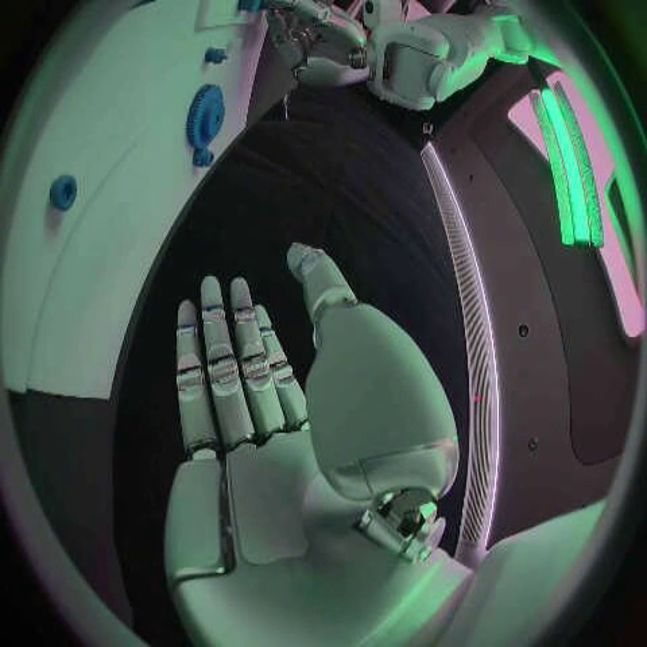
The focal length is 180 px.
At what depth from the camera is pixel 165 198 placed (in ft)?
0.466
